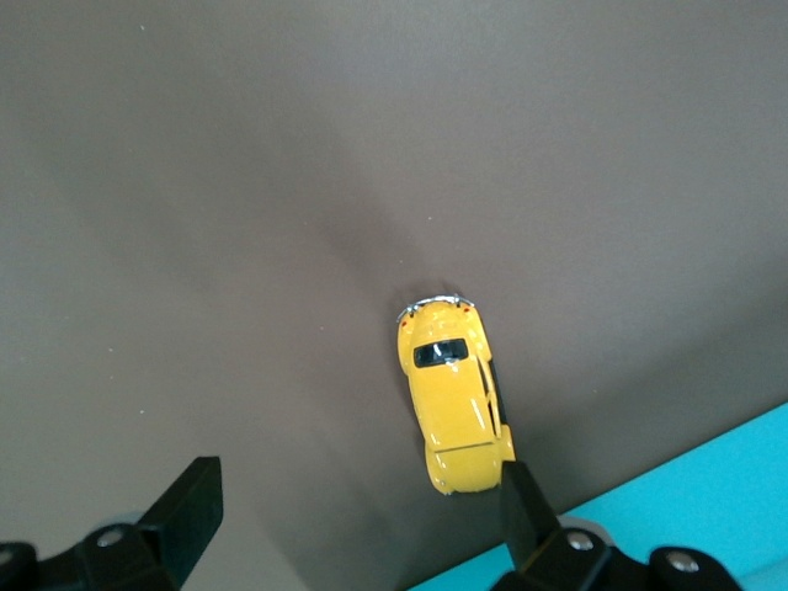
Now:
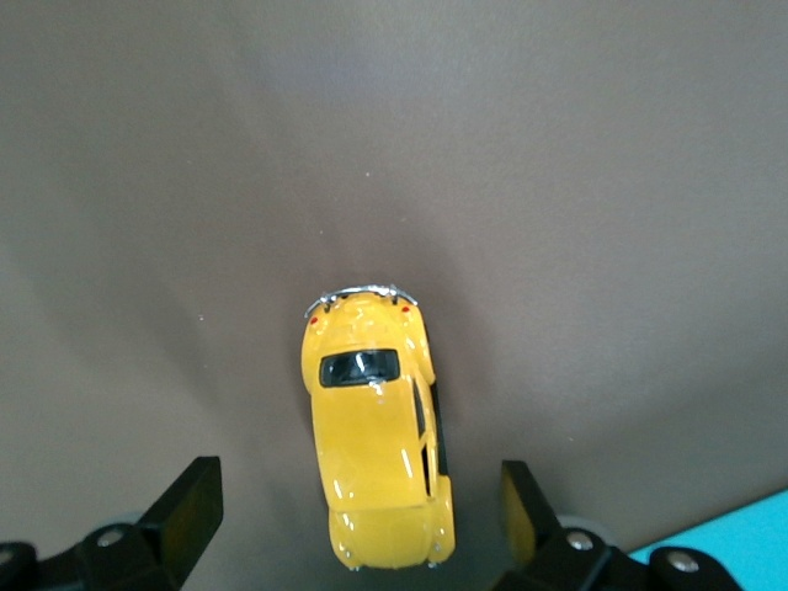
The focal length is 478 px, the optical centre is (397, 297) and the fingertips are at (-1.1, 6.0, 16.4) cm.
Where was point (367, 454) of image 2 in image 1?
[450, 412]
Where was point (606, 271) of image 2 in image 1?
[608, 267]
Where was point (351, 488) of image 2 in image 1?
[441, 436]
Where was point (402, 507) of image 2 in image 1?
[477, 445]
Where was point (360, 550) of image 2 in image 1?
[451, 480]
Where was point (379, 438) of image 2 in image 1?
[457, 400]
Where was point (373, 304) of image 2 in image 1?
[444, 309]
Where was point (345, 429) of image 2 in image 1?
[433, 396]
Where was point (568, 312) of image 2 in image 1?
[583, 299]
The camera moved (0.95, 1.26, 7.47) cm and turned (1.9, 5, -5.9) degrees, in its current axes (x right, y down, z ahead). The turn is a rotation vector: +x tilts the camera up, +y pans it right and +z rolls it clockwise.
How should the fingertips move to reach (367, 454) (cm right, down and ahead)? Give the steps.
In image 1: (450, 412)
Lens distortion: small
Without the rotation = (450, 412) rotated by (-1.9, -5, 5.9) degrees = (395, 431)
Shift in x = 395 - 367 = 28 px
Pixels from centre = 395 - 397 = -2 px
Depth = (focal length * move right - pixels from centre * move ahead) / shift = (478 * 0.95 - (-2) * 7.47) / 28 = (454.1 - (-14.94)) / 28 = 469.04 / 28 = 16.8 cm
Right of the camera = (x - centre x) * depth / focal length = (367 - 397) * 16.8 / 478 = -1.1 cm
Down from the camera = (y - centre y) * depth / focal length = (454 - 297) * 16.8 / 478 = 5.5 cm
Offset = (right, down, depth) - fingertips = (-1.1, 5.5, 16.8) - (-1.1, 6.0, 16.4) = (0.0, -0.5, 0.4) cm
Would closing now pinch that exact spot? yes
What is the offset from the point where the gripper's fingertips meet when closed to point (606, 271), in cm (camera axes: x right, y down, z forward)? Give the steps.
In image 1: (608, 267)
Lens distortion: small
Without the rotation = (608, 267) rotated by (-1.9, -5, 5.9) degrees = (561, 303)
Shift in x = 561 - 606 = -45 px
Pixels from centre = 561 - 397 = 164 px
Depth = (focal length * move right - pixels from centre * move ahead) / shift = (478 * 0.95 - 164 * 7.47) / (-45) = (454.1 - 1225.08) / (-45) = -770.98 / (-45) = 17.1 cm
Right of the camera = (x - centre x) * depth / focal length = (606 - 397) * 17.1 / 478 = 7.5 cm
Down from the camera = (y - centre y) * depth / focal length = (271 - 297) * 17.1 / 478 = -0.9 cm
Offset = (right, down, depth) - fingertips = (7.5, -0.9, 17.1) - (-1.1, 6.0, 16.4) = (8.6, -6.9, 0.7) cm
Would closing now pinch that exact spot? no
